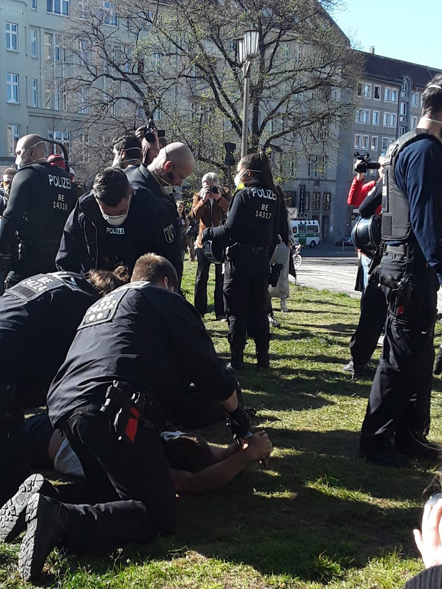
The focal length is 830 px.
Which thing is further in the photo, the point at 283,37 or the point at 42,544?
the point at 283,37

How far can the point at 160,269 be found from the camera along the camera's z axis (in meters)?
4.42

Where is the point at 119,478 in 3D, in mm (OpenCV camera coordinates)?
(-483, 880, 3894)

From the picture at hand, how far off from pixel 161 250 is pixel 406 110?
79956 millimetres

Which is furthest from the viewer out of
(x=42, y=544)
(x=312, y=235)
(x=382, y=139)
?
(x=382, y=139)

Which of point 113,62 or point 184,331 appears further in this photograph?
point 113,62

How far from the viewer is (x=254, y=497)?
476 cm

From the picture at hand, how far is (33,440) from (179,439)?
872mm

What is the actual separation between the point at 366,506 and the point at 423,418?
105cm

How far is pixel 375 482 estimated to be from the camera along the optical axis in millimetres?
5099

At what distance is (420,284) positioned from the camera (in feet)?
17.1

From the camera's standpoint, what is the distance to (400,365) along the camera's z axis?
207 inches

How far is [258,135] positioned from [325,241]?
86.7ft

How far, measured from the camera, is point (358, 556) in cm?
391

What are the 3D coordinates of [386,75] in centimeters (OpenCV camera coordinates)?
(1519, -2004, 8033)

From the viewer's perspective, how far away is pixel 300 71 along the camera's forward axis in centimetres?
3950

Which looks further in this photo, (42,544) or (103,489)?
(103,489)

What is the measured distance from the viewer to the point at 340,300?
50.5 feet

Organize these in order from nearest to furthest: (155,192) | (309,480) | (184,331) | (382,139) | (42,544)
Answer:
(42,544) < (184,331) < (309,480) < (155,192) < (382,139)

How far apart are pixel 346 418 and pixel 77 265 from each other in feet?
8.09

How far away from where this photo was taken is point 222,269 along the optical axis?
858 cm

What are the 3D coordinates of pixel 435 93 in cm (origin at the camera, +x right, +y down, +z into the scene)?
(124, -116, 509)

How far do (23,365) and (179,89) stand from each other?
4049cm
